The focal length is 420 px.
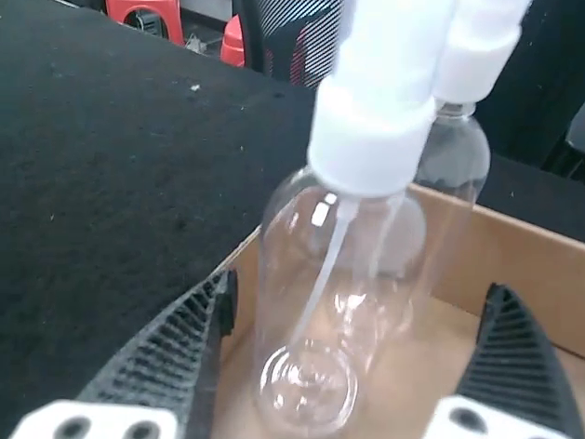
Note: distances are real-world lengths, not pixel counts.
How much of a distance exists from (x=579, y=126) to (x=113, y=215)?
0.492m

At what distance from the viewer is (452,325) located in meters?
0.187

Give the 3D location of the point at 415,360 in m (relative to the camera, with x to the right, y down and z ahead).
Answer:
(0.050, 0.058, 0.175)

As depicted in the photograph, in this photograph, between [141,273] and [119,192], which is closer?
[141,273]

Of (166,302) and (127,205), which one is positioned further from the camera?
(127,205)

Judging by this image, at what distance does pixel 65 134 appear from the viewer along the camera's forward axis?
0.896ft

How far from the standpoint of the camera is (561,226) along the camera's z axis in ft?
0.781

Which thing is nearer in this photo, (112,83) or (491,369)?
(491,369)

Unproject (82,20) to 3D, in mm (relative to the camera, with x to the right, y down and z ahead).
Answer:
(-204, -193, 407)

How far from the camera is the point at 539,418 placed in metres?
0.073

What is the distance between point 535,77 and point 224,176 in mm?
321

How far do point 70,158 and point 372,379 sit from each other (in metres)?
0.214

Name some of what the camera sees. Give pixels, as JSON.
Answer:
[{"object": "capped spray bottle", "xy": [354, 239]}]

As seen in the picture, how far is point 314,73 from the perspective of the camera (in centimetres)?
53.1

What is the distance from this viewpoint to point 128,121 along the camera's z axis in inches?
11.33

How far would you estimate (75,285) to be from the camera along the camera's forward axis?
19.1 centimetres

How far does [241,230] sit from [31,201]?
0.116 m

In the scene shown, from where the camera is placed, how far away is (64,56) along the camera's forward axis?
1.153 feet
